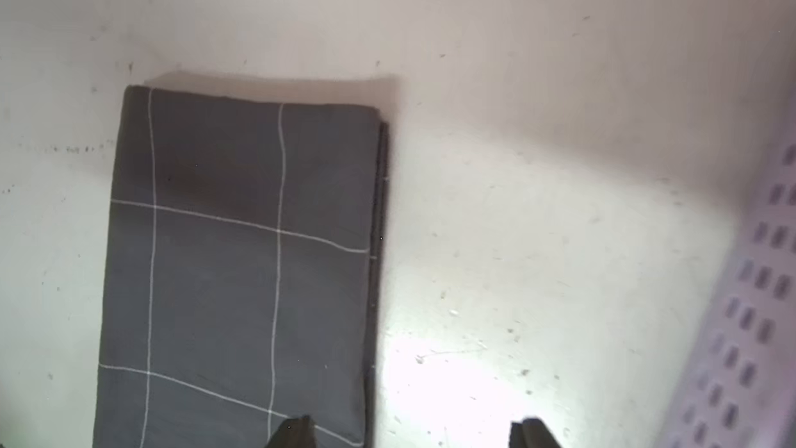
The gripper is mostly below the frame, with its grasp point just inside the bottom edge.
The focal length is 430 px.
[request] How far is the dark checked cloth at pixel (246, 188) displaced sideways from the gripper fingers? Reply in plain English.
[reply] 10.3 centimeters to the left, more or less.
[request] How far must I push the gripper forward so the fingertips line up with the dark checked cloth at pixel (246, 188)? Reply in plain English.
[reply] About 15.8 centimeters, forward only.
